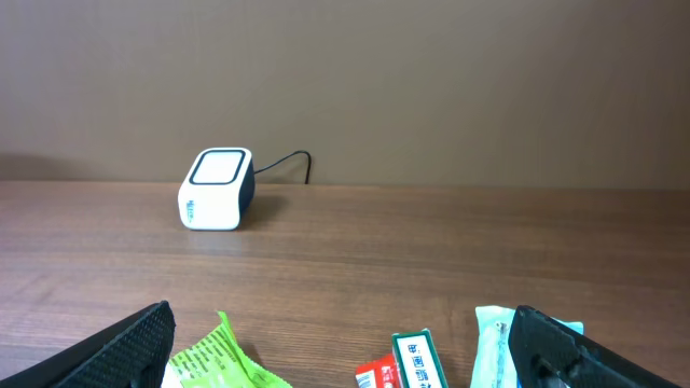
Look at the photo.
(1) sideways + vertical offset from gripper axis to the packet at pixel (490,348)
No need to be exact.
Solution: That's 0.12 m to the right and 0.16 m down.
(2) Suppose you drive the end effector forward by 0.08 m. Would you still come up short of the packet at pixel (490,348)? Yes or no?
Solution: yes
